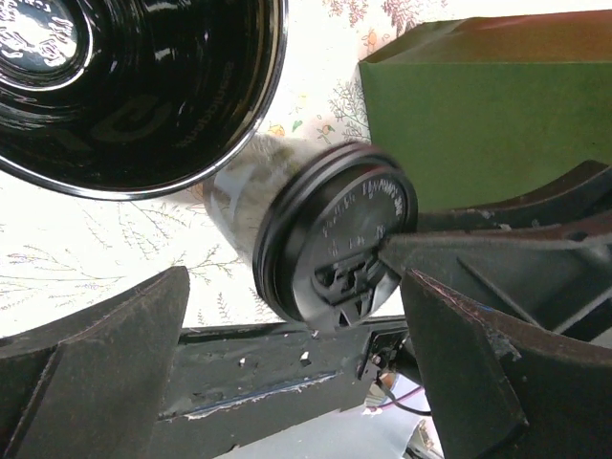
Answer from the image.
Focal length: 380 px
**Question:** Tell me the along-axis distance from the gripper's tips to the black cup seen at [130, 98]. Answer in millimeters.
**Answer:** 52

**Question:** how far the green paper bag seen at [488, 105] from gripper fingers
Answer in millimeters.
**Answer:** 211

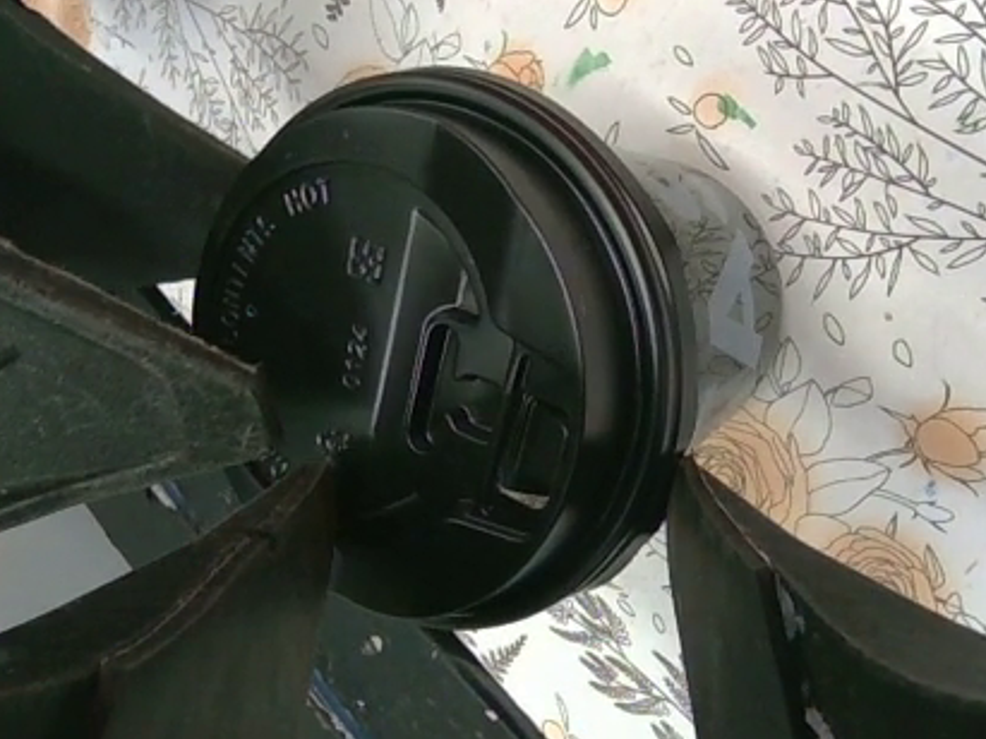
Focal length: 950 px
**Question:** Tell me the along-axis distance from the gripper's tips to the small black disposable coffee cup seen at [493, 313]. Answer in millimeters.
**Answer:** 6

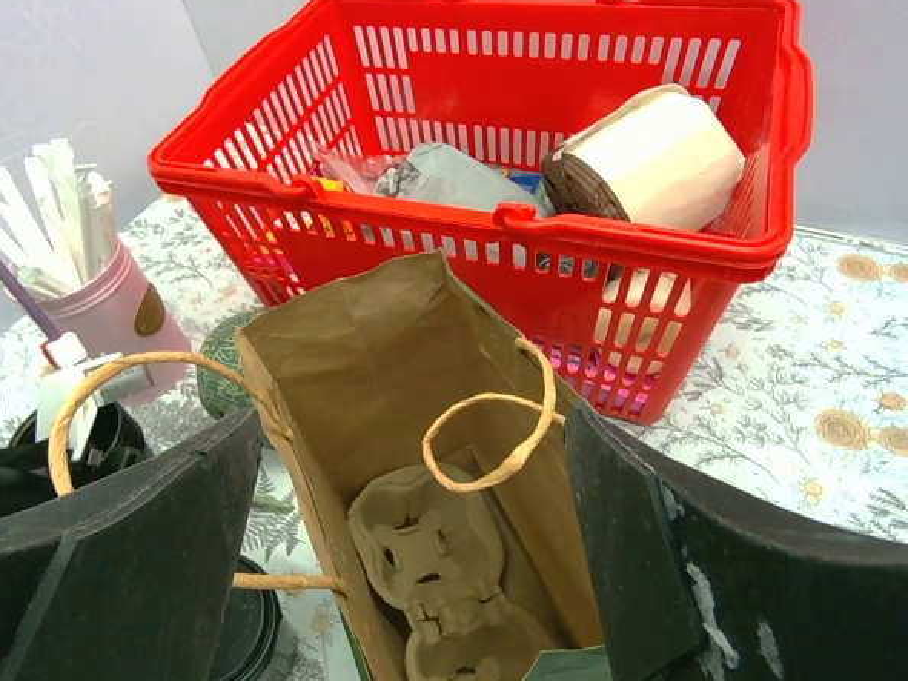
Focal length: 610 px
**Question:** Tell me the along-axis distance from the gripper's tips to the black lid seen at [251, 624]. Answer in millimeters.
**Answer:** 24

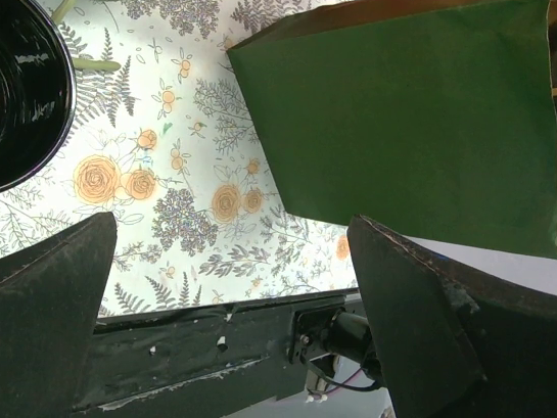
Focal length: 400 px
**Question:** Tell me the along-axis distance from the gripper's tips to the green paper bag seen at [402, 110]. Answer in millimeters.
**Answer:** 154

